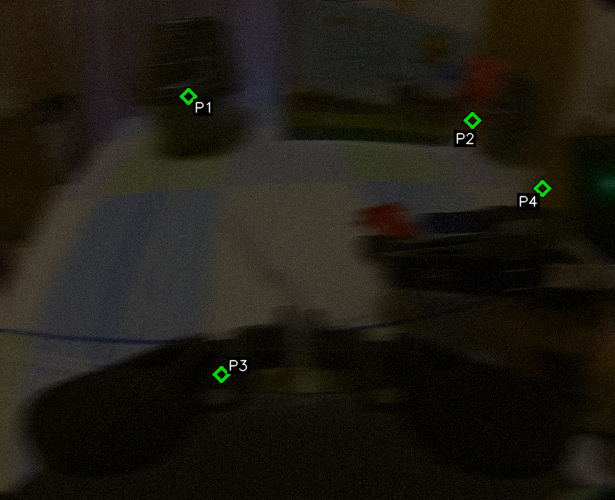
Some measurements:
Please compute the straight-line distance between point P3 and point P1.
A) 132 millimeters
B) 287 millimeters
B) 287 millimeters

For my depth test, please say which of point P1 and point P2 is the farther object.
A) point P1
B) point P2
B) point P2

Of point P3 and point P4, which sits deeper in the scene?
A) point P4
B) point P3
A) point P4

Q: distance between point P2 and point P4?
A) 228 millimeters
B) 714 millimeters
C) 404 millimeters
A) 228 millimeters

